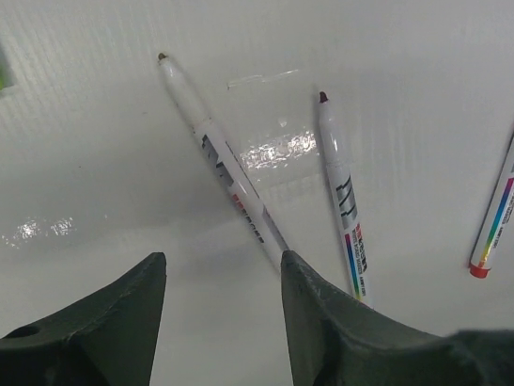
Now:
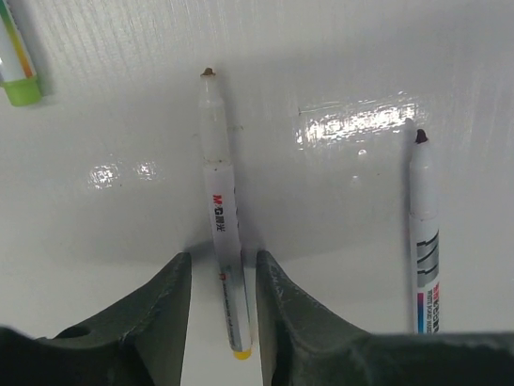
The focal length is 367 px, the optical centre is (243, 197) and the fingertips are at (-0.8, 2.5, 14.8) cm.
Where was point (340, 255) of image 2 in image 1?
[278, 208]
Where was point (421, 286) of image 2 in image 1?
[346, 227]
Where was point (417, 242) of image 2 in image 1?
[336, 187]
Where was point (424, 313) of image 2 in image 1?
[353, 252]
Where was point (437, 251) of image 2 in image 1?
[352, 193]
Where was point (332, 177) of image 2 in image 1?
[261, 139]
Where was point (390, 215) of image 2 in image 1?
[311, 165]
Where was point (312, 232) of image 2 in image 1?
[252, 189]
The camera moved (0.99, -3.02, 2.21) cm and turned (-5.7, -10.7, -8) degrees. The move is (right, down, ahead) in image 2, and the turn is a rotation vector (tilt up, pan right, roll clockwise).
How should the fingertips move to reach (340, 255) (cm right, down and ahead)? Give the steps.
Same point in image 1: (278, 208)
Lens distortion: small
With the camera's turn undone = (278, 208) rotated by (5.7, 10.7, 8) degrees = (350, 181)
Parallax in y = 181 − 255 = -74 px
Pixels from centre = 181 − 197 = -16 px
Depth = (focal length × move down − pixels from centre × move ahead) ÷ parallax = (367 × (-3.02) − (-16) × 2.21) ÷ (-74) = (-1108.34 − (-35.36)) ÷ (-74) = -1072.98 ÷ (-74) = 14.5 cm
Right of the camera = (x − centre x) × depth ÷ focal length = (340 − 243) × 14.5 ÷ 367 = 3.8 cm
Down from the camera = (y − centre y) × depth ÷ focal length = (255 − 197) × 14.5 ÷ 367 = 2.3 cm
Offset = (right, down, depth) − fingertips = (3.8, 2.3, 14.5) − (-0.8, 2.5, 14.8) = (4.6, -0.2, -0.3) cm
Between the fingers? maybe
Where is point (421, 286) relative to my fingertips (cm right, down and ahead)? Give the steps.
Same point in image 1: (346, 227)
Lens distortion: small
With the camera's turn undone = (346, 227) rotated by (5.7, 10.7, 8) degrees = (421, 211)
Parallax in y = 211 − 286 = -75 px
Pixels from centre = 211 − 197 = 14 px
Depth = (focal length × move down − pixels from centre × move ahead) ÷ parallax = (367 × (-3.02) − 14 × 2.21) ÷ (-75) = (-1108.34 − 30.94) ÷ (-75) = -1139.28 ÷ (-75) = 15.2 cm
Right of the camera = (x − centre x) × depth ÷ focal length = (421 − 243) × 15.2 ÷ 367 = 7.4 cm
Down from the camera = (y − centre y) × depth ÷ focal length = (286 − 197) × 15.2 ÷ 367 = 3.7 cm
Offset = (right, down, depth) − fingertips = (7.4, 3.7, 15.2) − (-0.8, 2.5, 14.8) = (8.2, 1.2, 0.4) cm
Between the fingers? no
